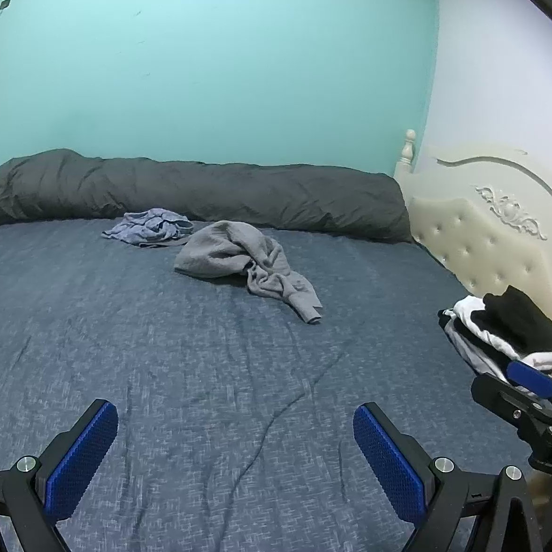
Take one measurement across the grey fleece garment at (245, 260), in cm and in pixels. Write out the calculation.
Physical span ≈ 34.8 cm
Opposite edges: (189, 238), (312, 287)
Apparent span = √((312 − 189)² + (287 − 238)²) = 132 px
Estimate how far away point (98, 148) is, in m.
1.030
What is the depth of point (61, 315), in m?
0.539
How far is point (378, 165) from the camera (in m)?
1.234
